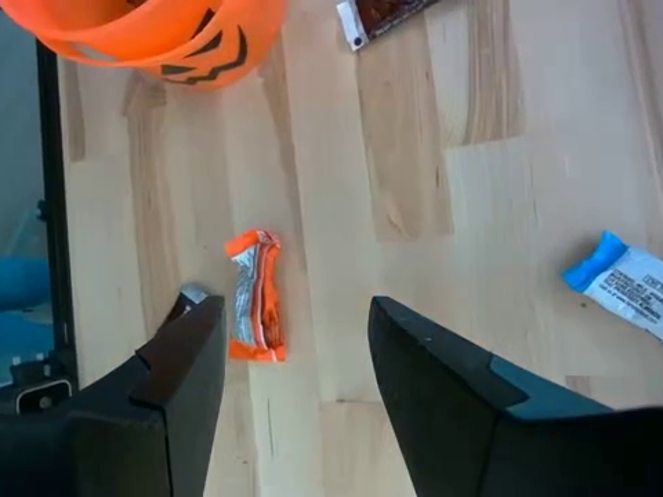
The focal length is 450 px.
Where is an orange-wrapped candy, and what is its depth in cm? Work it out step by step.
Location: (257, 315)
Opposite edges: (253, 229), (258, 360)
Apparent span = sqrt((258 - 253)^2 + (360 - 229)^2) = 131 px
True span: about 8.1 cm
Distance = focal length * true span / apparent span = 450 * 8.1 / 131 = 27.8 cm
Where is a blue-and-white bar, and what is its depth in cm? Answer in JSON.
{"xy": [649, 297], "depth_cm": 20.5}
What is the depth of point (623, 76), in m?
0.225
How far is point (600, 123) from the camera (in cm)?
22.7
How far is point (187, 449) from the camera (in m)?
0.072
